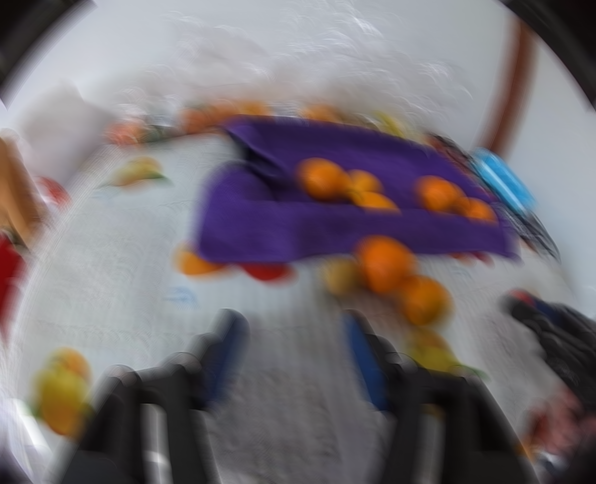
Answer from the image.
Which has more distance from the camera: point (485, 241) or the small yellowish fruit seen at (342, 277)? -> point (485, 241)
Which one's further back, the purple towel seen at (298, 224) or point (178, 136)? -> point (178, 136)
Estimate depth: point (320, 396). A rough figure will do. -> about 10 centimetres
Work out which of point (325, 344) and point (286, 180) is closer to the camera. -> point (325, 344)
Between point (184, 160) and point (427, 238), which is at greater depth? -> point (184, 160)
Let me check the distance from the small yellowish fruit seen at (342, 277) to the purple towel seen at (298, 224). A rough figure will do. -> about 4 centimetres
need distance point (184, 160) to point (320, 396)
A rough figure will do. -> about 27 centimetres
